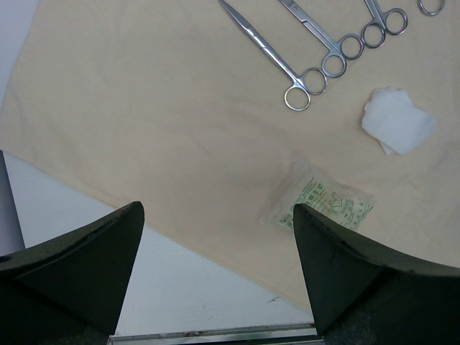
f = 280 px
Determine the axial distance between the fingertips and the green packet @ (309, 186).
approx. 0.107 meters
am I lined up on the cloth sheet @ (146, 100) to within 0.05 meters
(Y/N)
N
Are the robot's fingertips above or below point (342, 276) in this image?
above
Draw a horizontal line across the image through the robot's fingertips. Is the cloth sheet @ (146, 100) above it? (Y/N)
Y
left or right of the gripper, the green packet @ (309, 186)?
right
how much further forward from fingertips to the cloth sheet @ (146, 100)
approx. 0.193 meters
